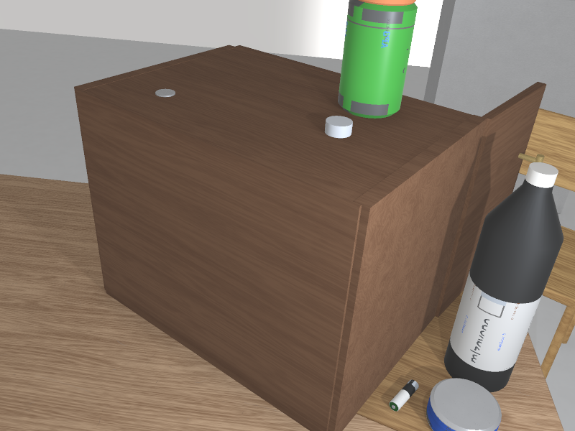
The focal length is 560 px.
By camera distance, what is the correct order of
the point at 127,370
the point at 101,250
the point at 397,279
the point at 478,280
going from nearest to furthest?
the point at 397,279 < the point at 478,280 < the point at 127,370 < the point at 101,250

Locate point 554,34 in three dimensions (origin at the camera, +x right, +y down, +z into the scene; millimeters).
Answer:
(1207, -820, 2518)

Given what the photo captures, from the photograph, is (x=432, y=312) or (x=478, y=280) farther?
(x=432, y=312)

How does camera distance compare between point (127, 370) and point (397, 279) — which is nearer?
point (397, 279)

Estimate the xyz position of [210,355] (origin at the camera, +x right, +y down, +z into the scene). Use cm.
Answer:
(-10.2, 18.8, 74.5)

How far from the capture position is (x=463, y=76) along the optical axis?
2662mm

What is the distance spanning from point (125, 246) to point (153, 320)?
11.9cm

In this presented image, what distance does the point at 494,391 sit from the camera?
0.738m

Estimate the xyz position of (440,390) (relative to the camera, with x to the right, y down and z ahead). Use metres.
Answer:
(0.190, 0.217, 0.692)

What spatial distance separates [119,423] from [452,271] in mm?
496

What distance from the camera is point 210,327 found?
71.7 cm

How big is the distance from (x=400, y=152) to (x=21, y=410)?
0.542m

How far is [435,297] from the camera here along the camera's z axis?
0.814 m

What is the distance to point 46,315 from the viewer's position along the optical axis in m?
0.814

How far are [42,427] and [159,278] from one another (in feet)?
0.726

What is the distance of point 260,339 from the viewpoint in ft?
2.167

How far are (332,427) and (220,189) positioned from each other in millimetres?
305

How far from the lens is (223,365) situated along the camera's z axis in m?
0.735

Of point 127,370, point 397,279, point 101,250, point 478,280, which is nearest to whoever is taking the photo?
point 397,279

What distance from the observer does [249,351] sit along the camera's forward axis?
2.246 feet

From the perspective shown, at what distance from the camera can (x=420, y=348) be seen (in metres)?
0.800

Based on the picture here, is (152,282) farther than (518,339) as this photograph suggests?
Yes

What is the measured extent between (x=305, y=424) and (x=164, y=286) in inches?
10.05
